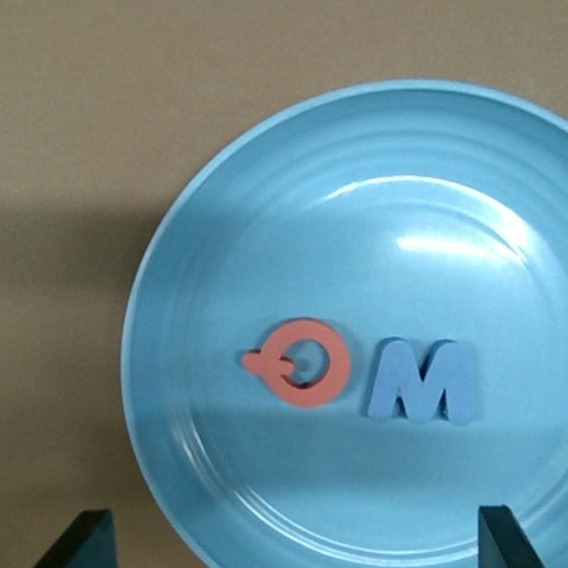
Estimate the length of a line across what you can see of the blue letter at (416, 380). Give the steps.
Real span ≈ 3.7 cm
Edges: (375, 379), (474, 382)
Apparent span = √((474 - 375)² + (382 - 379)²) = 99 px
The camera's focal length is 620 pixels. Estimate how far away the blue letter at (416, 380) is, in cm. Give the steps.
Distance from the camera = focal length · real span / apparent span = 620 · 3.7 / 99 = 23.2 cm
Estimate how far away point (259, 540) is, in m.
0.23
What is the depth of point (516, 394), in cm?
23.5
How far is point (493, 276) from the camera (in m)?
0.23
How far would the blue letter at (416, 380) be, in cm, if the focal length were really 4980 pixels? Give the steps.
Distance from the camera = focal length · real span / apparent span = 4980 · 3.7 / 99 = 186.1 cm
